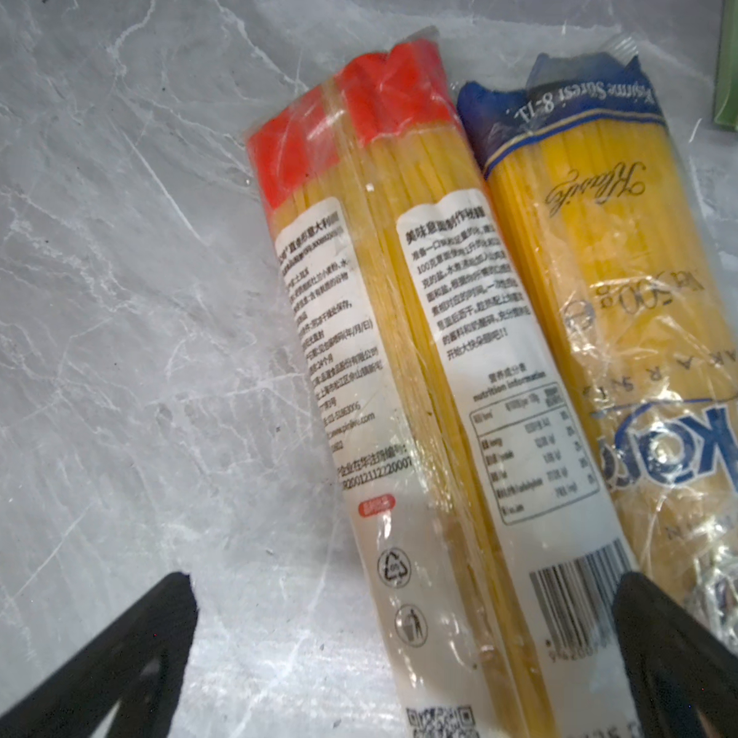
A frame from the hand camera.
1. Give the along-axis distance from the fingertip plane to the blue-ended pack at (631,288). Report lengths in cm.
About 6.1 centimeters, forward only.
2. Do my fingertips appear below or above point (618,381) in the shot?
The fingertips appear below point (618,381) in the shot.
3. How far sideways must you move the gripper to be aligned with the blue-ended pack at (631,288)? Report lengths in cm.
Estimate: 7.1 centimeters right.
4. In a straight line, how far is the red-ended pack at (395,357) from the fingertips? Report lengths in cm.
I estimate 6.1 centimeters.
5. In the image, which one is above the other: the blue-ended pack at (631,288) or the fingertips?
The blue-ended pack at (631,288) appears above the fingertips in the image.
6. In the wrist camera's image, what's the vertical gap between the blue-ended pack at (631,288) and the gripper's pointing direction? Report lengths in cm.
Move 4.8 centimeters up.
